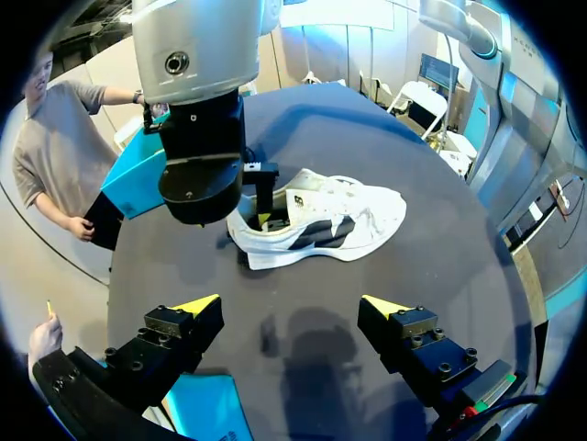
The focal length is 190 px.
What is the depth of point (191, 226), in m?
0.378
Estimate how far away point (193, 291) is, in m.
0.295
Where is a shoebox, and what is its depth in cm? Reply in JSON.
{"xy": [131, 183], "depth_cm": 34.4}
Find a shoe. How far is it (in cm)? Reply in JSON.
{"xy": [339, 218], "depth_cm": 25.7}
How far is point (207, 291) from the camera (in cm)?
29.4
